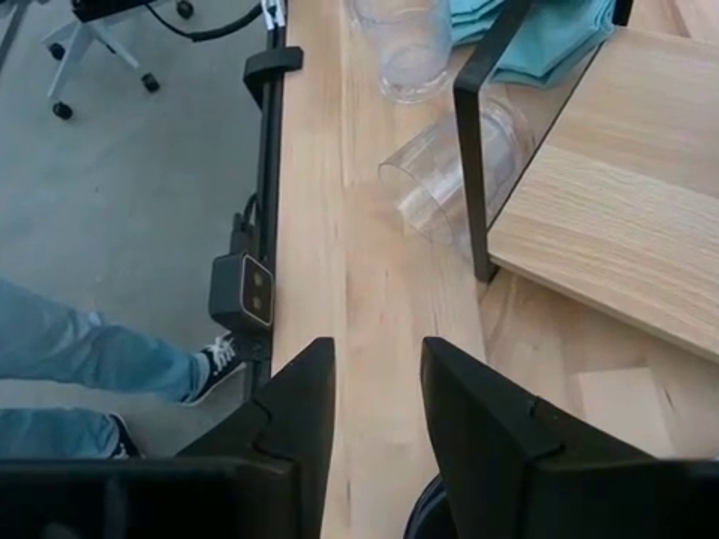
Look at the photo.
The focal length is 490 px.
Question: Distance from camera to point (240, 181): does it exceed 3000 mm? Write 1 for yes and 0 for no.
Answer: 0

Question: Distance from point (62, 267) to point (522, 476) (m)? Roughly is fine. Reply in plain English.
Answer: Point (62, 267) lies at a distance from point (522, 476) of about 1.85 m.

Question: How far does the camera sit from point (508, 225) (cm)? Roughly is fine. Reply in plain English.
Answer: The camera sees point (508, 225) at a depth of 30 cm.

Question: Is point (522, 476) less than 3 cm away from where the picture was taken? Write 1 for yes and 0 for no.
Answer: 0

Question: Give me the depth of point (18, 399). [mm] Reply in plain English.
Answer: The depth of point (18, 399) is 1406 mm.

